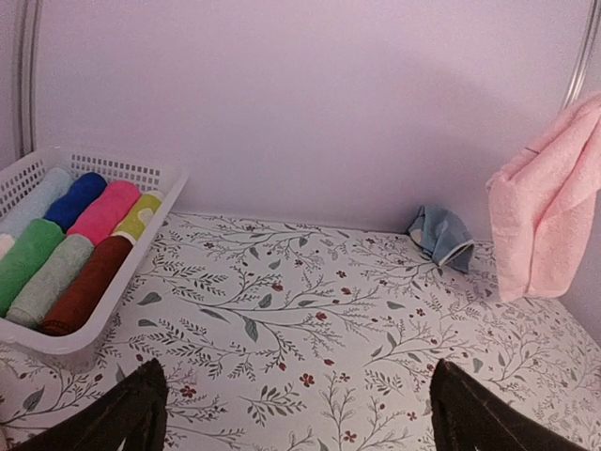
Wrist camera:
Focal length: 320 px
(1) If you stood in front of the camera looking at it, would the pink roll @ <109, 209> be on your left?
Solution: no
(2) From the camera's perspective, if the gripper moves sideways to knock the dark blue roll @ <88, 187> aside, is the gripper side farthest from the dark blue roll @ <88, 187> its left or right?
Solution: right
